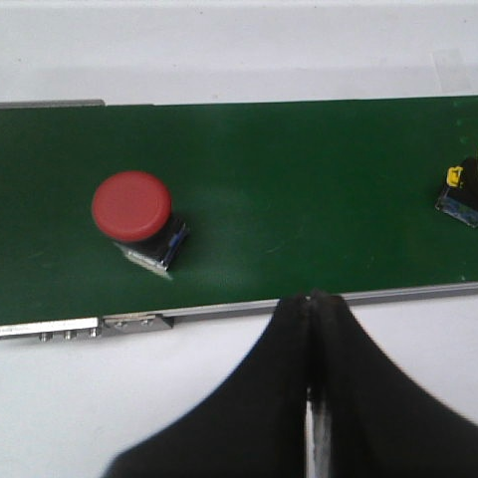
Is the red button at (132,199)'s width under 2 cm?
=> no
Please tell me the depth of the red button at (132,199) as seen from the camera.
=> Its depth is about 260 mm.
